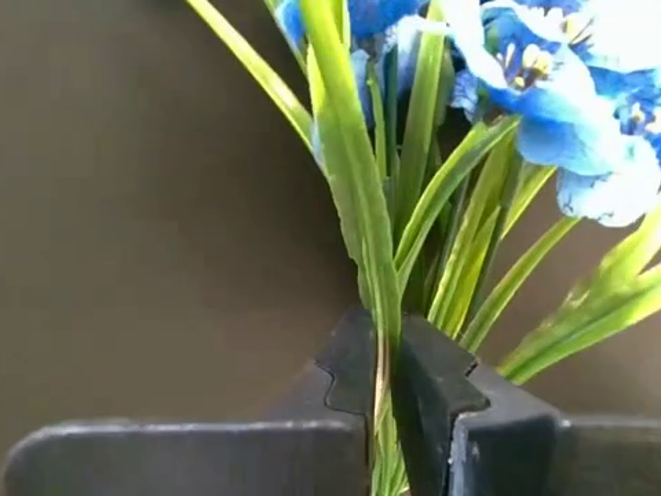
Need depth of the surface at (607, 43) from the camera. roughly 0.091 metres
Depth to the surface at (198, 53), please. roughly 0.100 metres
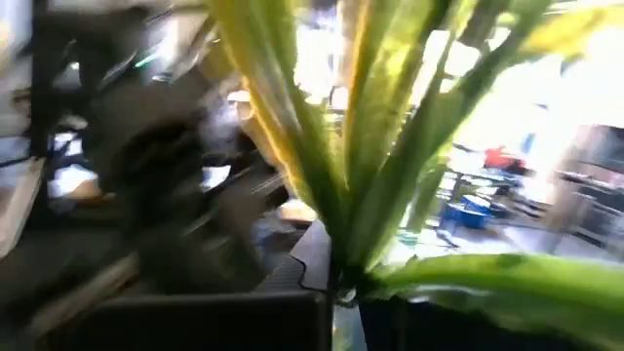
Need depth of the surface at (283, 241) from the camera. roughly 0.661 metres
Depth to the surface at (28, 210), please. roughly 0.492 metres
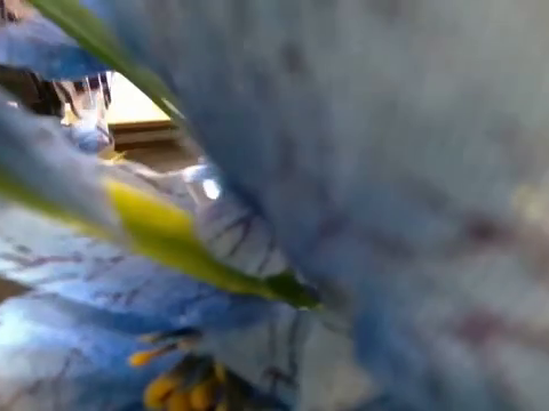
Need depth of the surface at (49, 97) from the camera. roughly 0.549 metres
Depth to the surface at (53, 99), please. roughly 0.554 metres
